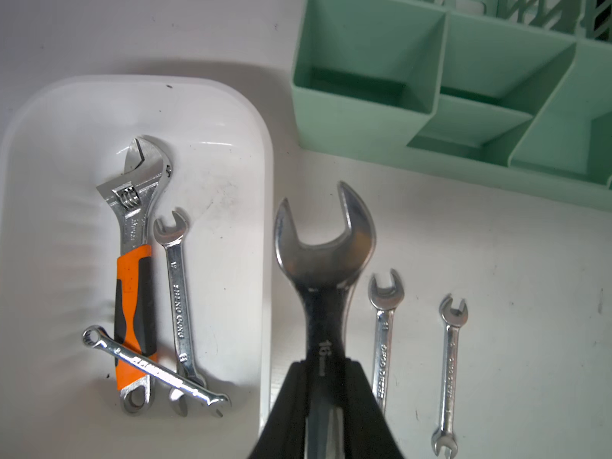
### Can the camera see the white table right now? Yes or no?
Yes.

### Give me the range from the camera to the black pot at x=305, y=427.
I don't see a black pot.

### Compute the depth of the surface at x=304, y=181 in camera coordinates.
8.9 inches.

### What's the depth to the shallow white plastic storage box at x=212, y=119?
8.2 inches.

